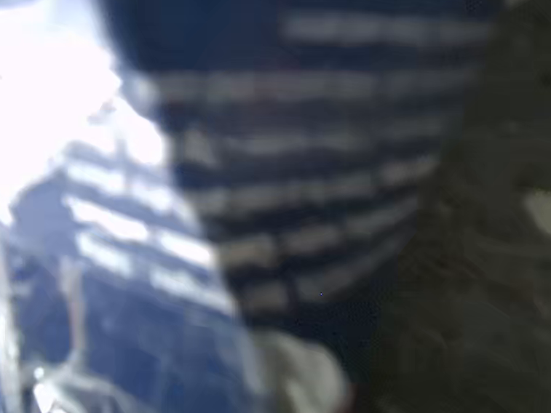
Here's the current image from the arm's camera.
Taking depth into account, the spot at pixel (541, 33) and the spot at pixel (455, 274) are 1.3 inches apart.
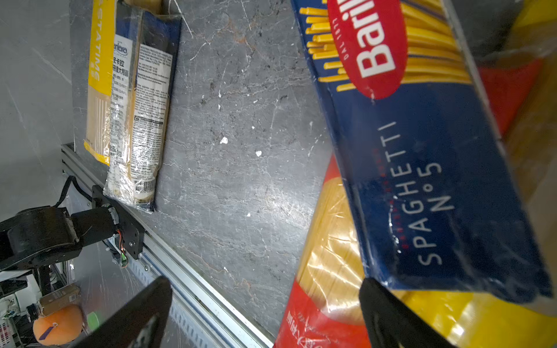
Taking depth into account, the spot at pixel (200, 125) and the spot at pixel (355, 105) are 8.0 inches apart.
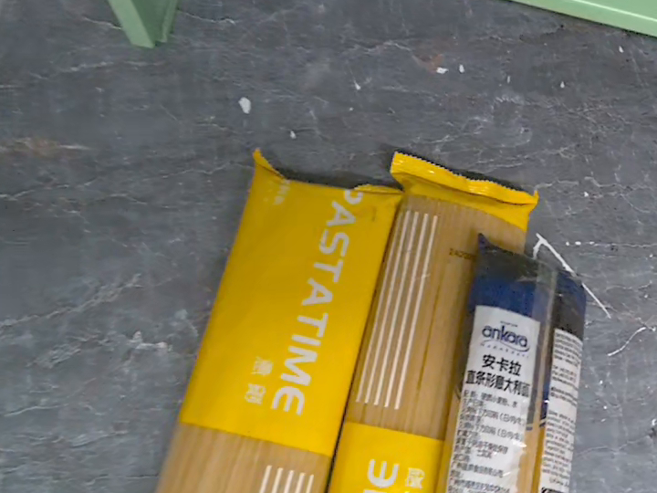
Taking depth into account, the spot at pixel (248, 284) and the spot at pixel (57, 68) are 7.2 inches apart.
